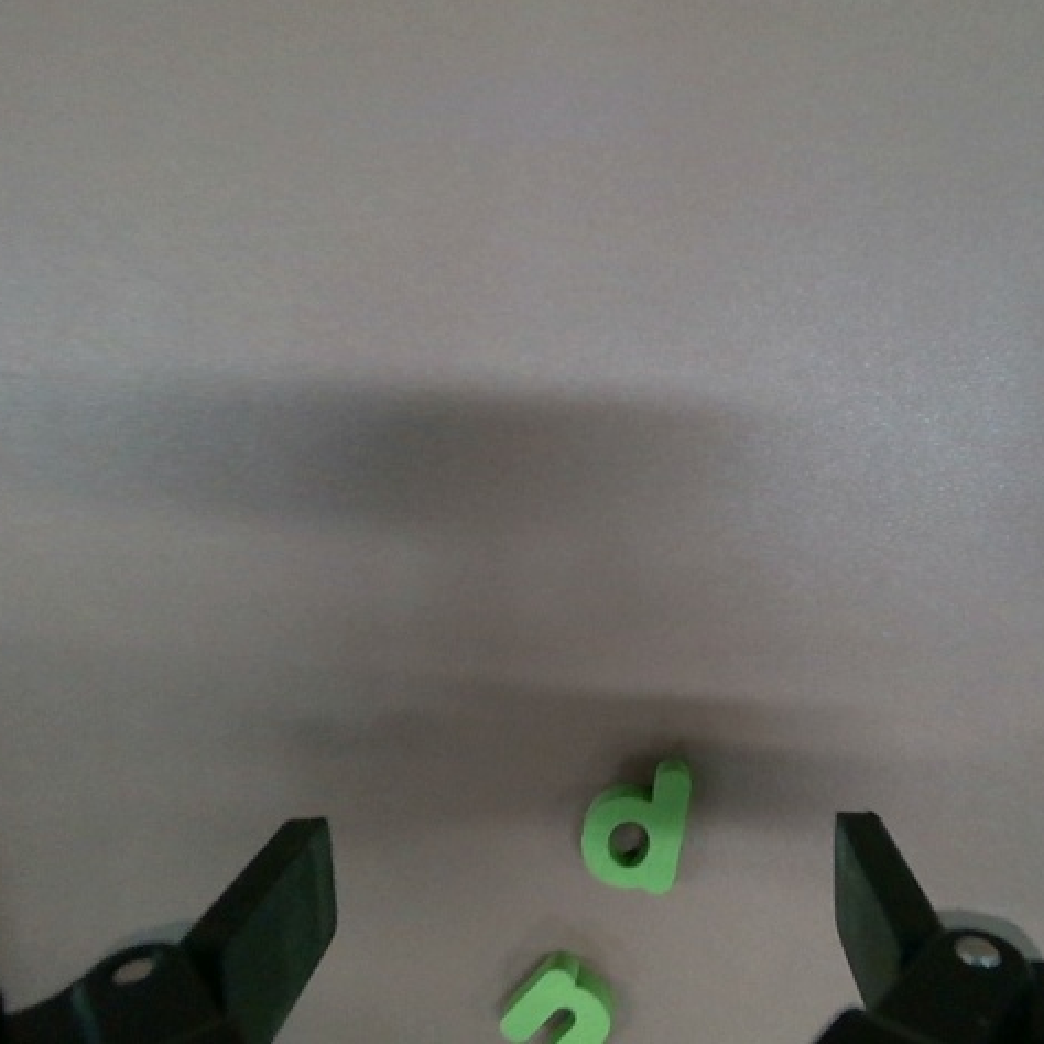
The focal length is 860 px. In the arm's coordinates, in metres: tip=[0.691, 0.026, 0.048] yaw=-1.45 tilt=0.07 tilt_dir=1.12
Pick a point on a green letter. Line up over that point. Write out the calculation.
Green letter: at (653, 811)
Spot straight below the gripper: (610, 734)
Error right in the picture ~ 0.011 m
Error up in the picture ~ -0.017 m
Picture right, in the arm's axes = (cos(yaw), sin(yaw)) = (cos(-1.45), sin(-1.45)) = (0.121, -0.993)
Picture up, in the arm's axes = (-sin(yaw), cos(yaw)) = (0.993, 0.121)
Move = error right * picture right + error up * picture up = 0.011 * (0.121, -0.993) + (-0.017) * (0.993, 0.121) = (-0.016, -0.013) m
New position = tip + move = (0.691, 0.026) + (-0.016, -0.013) = (0.675, 0.013) m
Distance to move = sqrt((-0.016)**2 + (-0.013)**2) = 0.021 m
Lined up before the move (within 0.02 m)? 0.021 >= 0.02, so no
